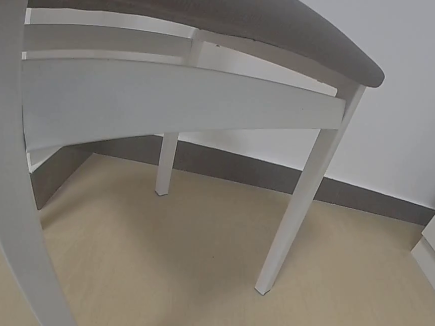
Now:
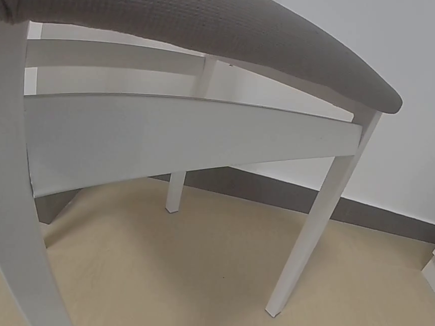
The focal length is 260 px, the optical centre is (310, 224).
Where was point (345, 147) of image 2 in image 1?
[329, 121]
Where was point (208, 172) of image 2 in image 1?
[195, 149]
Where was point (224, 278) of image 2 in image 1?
[214, 258]
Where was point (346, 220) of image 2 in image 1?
[335, 202]
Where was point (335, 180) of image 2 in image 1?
[319, 157]
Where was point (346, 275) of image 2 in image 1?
[335, 255]
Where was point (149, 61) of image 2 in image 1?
[137, 42]
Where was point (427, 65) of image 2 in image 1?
[416, 47]
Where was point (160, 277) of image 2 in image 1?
[151, 257]
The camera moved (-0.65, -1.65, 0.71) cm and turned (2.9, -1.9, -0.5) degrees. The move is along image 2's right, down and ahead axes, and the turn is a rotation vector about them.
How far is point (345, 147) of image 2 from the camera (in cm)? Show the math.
Match in image 1: (329, 121)
Lens distortion: too large to triangulate
Estimated depth ≈ 29.2 cm
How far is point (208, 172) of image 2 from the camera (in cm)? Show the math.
Match in image 1: (195, 149)
Lens distortion: too large to triangulate
Estimated depth ≈ 72.5 cm
